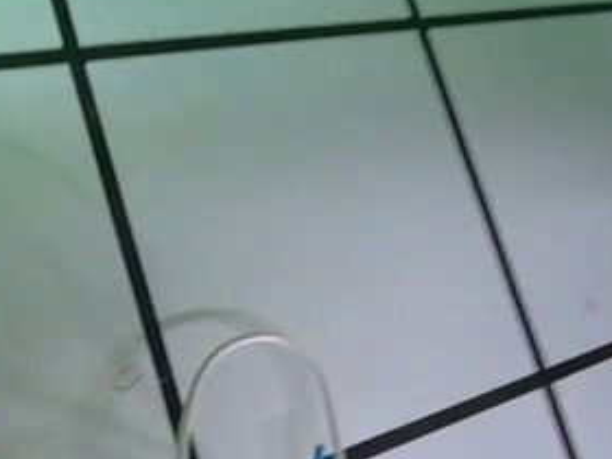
1. Estimate depth: the surface at (320, 86).
A) 12.6 centimetres
B) 21.5 centimetres
C) 7.4 centimetres
D) 36.7 centimetres
B) 21.5 centimetres
2. Estimate depth: the surface at (226, 272).
A) 18.9 centimetres
B) 28.4 centimetres
A) 18.9 centimetres
3. Estimate depth: the surface at (237, 328).
A) 39.6 centimetres
B) 178.5 centimetres
C) 18.7 centimetres
D) 84.1 centimetres
C) 18.7 centimetres
